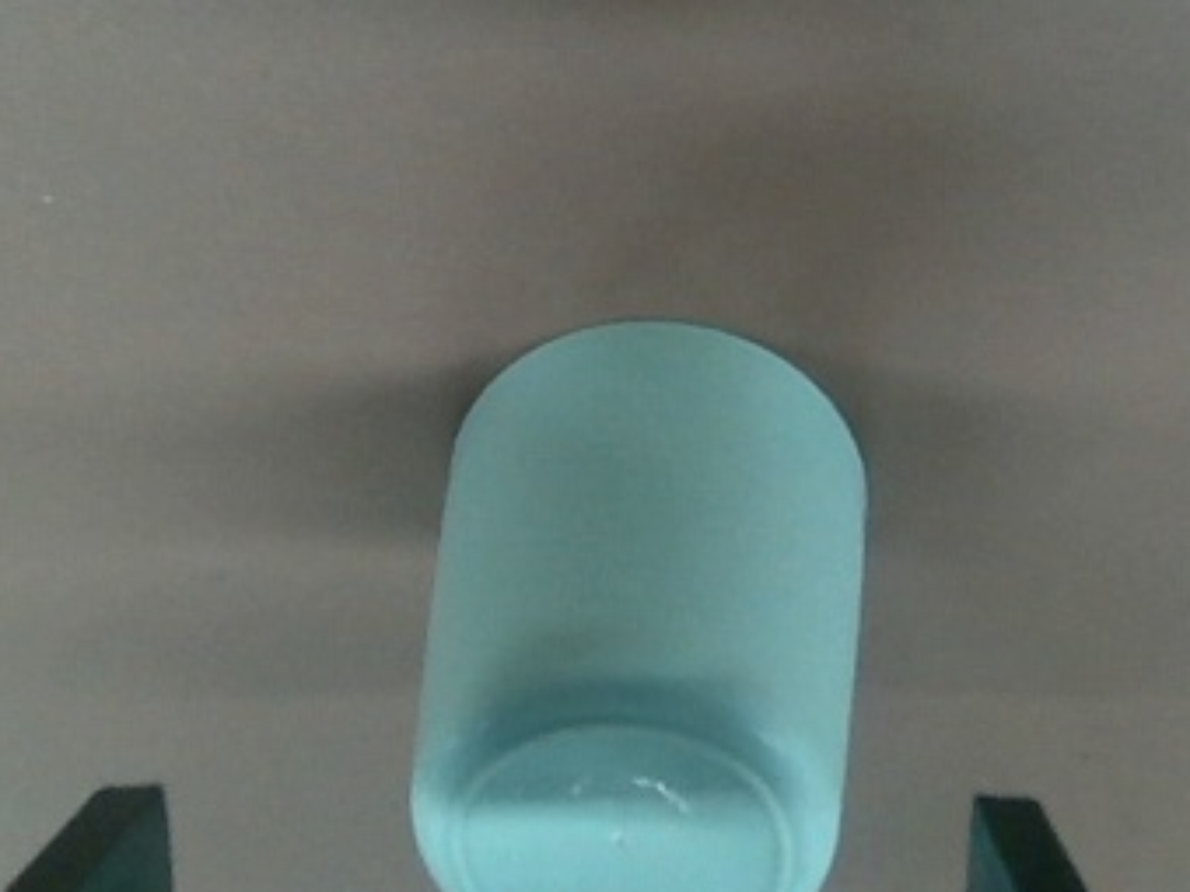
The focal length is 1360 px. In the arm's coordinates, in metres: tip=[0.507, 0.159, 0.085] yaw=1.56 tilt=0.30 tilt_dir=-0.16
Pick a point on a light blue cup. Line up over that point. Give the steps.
Light blue cup: at (645, 592)
Going straight down, the gripper lands at: (590, 779)
Offset right in the picture ≈ 0.006 m
Offset up in the picture ≈ 0.016 m
Picture right, in the arm's axes = (cos(yaw), sin(yaw)) = (cos(1.56), sin(1.56)) = (0.011, 1.000)
Picture up, in the arm's axes = (-sin(yaw), cos(yaw)) = (-1.000, 0.011)
Move = offset right × picture right + offset up × picture up = 0.006 × (0.011, 1.000) + 0.016 × (-1.000, 0.011) = (-0.016, 0.006) m
Goal = tip + move = (0.507, 0.159) + (-0.016, 0.006) = (0.491, 0.165) m
Length of the move = √((-0.016)² + 0.006²) = 0.017 m
Already lined up (within 0.02 m)? 0.017 < 0.02, so yes
